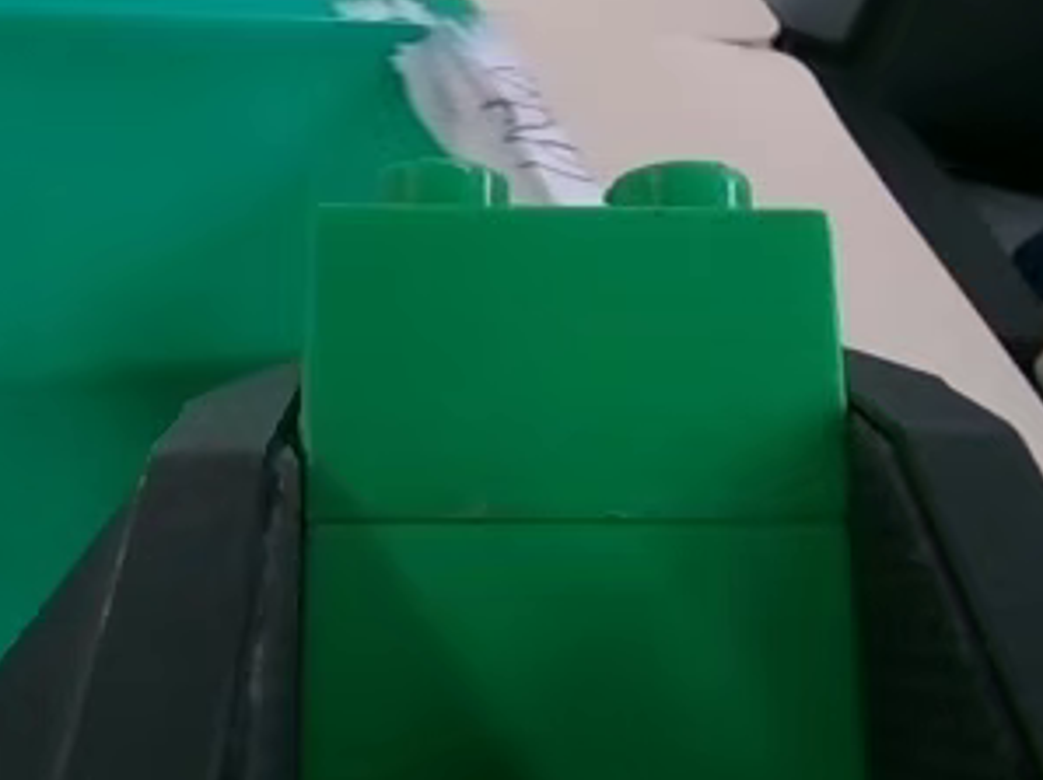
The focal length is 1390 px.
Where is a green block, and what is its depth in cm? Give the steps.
Location: (579, 512)
Opposite edges: (306, 363), (838, 363)
Apparent size = 838 - 306 = 532 px
Physical size ≈ 3.2 cm
Distance = focal length × physical size / apparent size = 1390 × 3.2 / 532 = 8.4 cm
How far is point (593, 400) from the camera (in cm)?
8.2
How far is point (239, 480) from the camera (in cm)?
7.4
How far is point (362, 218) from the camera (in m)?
0.085
